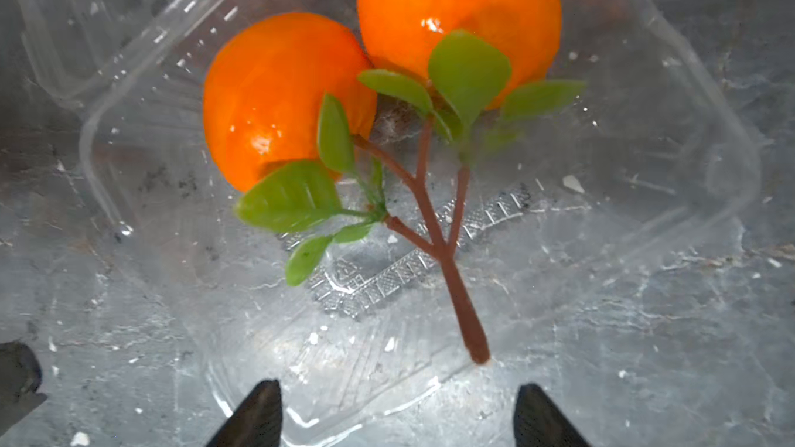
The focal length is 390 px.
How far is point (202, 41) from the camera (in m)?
0.183
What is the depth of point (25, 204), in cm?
21.2
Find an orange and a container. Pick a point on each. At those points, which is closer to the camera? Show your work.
Orange: at (296, 57), depth ≈ 12.2 cm
Container: at (628, 171), depth ≈ 15.2 cm
Comparison: 12.2 < 15.2
Closer to the camera: orange
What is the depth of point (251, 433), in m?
0.072
